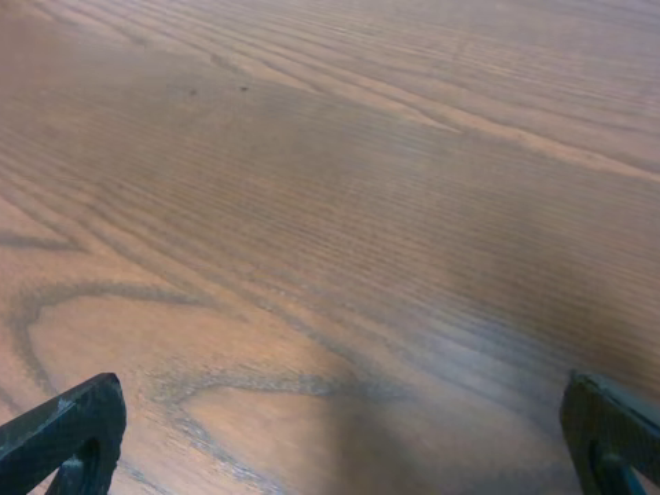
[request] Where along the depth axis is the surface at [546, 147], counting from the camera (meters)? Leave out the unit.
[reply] 0.288
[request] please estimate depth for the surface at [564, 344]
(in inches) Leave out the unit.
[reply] 8.3
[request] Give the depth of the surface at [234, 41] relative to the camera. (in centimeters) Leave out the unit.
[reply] 37.0
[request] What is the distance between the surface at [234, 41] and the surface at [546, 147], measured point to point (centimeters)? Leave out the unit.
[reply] 25.9
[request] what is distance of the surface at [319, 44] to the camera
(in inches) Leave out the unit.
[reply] 14.3
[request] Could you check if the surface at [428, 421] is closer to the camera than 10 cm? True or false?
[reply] False.
